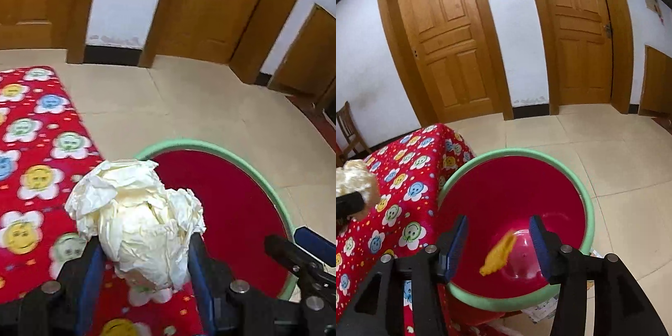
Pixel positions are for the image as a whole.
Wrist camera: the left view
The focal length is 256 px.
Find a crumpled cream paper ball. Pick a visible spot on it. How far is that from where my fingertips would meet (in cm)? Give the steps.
Where the fingertips would meet: at (149, 240), depth ≈ 13.1 cm
Crumpled cream paper ball: at (139, 218), depth ≈ 10.0 cm
Ahead = object depth − fingertip depth = 10.0 − 13.1 = -3.1 cm
Right of the fingertips ≈ -0.4 cm
Down from the fingertips ≈ -1.7 cm
Distance = √(ahead² + right² + down²) = √((-3.1)² + (-0.4)² + (-1.7)²) = 3.6 cm
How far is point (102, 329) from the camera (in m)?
0.148
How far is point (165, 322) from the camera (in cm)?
16.0
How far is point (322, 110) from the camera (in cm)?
204.4
